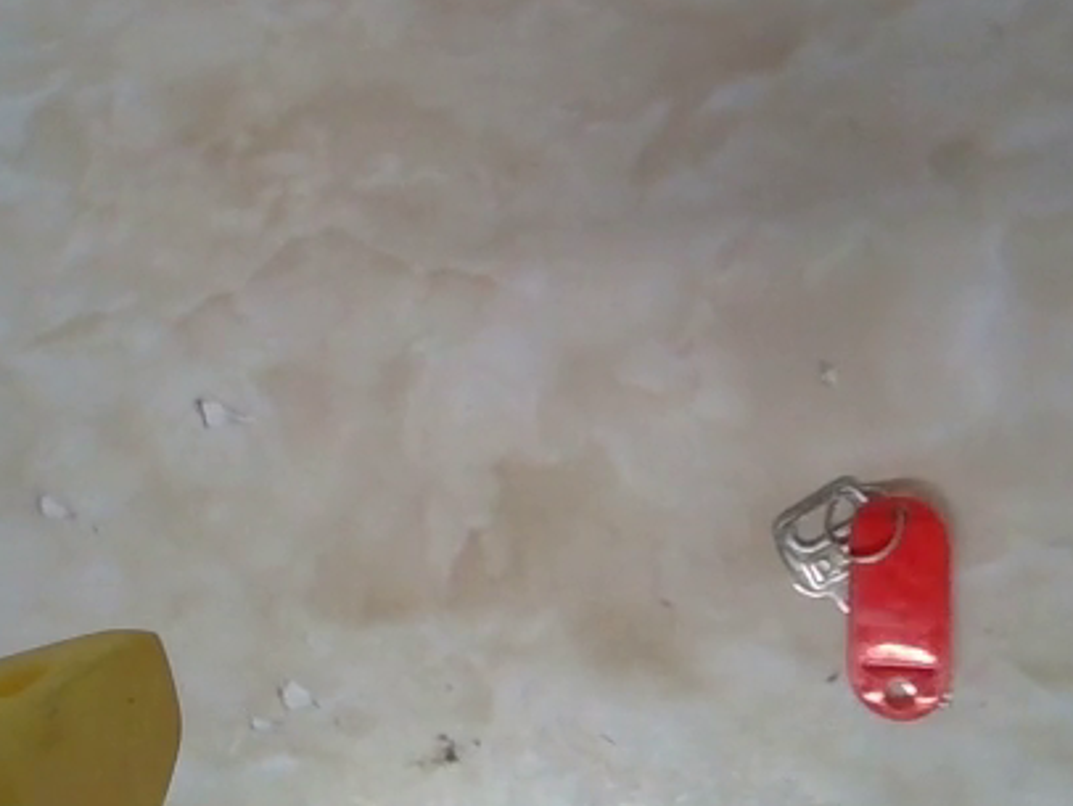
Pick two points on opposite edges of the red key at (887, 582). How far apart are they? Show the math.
True size: about 5.1 cm
Edge pixels: (832, 484), (951, 696)
Apparent size = sqrt((951 - 832)^2 + (696 - 484)^2) = 243 px
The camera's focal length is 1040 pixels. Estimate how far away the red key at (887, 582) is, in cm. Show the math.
Depth = focal length * true size / apparent size = 1040 * 5.1 / 243 = 21.8 cm
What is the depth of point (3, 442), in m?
0.273
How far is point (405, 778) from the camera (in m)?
0.246
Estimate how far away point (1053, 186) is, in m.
0.236
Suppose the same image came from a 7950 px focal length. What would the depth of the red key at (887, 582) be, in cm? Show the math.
Depth = focal length * true size / apparent size = 7950 * 5.1 / 243 = 166.9 cm
